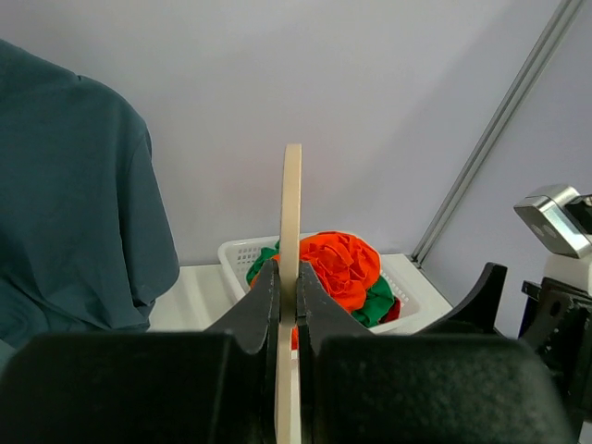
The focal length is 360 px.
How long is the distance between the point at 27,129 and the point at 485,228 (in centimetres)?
92.1

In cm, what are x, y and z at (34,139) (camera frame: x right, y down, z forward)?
(-28.7, -9.4, 38.9)

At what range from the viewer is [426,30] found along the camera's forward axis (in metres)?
0.642

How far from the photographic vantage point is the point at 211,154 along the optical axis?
0.618 m

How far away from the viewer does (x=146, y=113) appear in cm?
53.5

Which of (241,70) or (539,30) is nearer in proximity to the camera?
(241,70)

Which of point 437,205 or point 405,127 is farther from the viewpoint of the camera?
point 437,205

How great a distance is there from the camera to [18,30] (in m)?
0.423

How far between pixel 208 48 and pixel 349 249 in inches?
15.76

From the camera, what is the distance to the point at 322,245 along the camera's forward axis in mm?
645

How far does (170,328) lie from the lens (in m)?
0.606

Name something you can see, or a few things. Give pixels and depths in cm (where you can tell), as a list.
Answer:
- basket (239, 254): 68.8 cm
- bare hanger (292, 203)

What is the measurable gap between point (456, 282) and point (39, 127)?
95.3 cm

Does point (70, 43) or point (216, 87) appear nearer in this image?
point (70, 43)

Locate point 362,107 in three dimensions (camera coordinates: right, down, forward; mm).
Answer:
(123, -225, 687)

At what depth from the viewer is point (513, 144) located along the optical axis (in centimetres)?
83.0

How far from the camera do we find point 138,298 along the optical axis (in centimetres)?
48.7

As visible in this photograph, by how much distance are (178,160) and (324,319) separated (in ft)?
1.864
